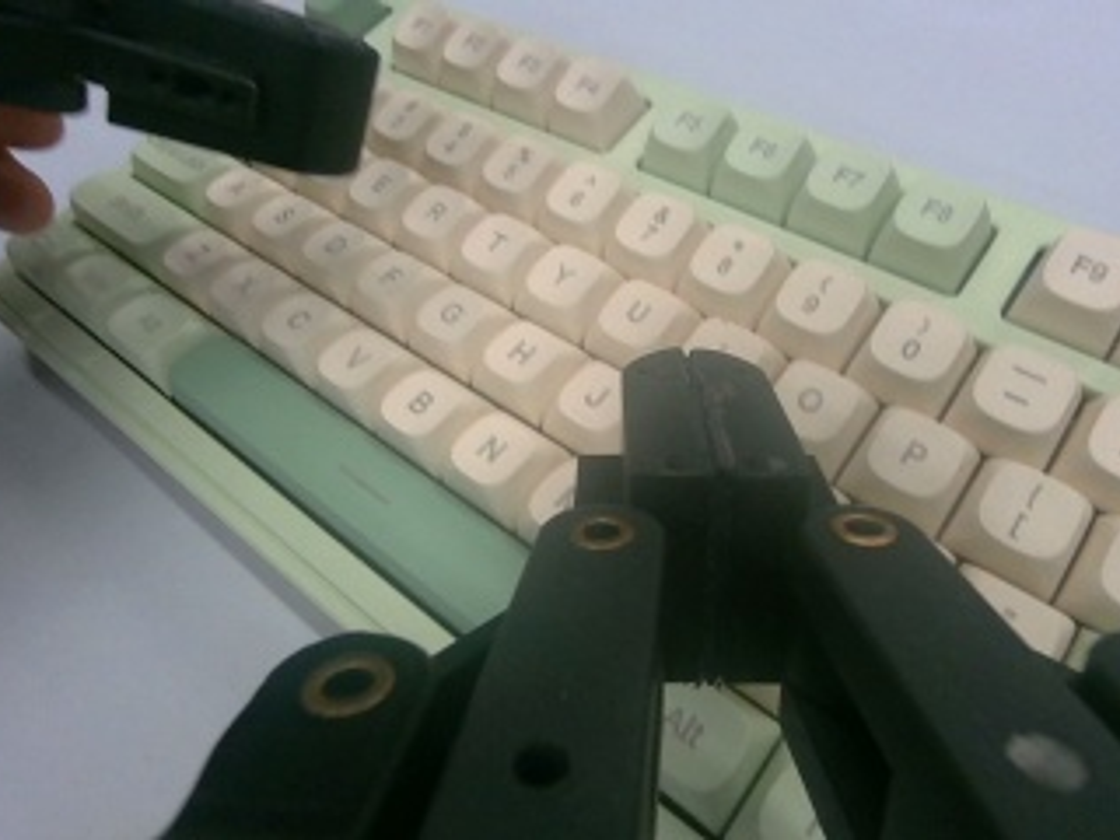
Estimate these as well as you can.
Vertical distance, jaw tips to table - 47 mm
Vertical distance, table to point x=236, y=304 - 29 mm
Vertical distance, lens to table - 146 mm
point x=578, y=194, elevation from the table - 35 mm
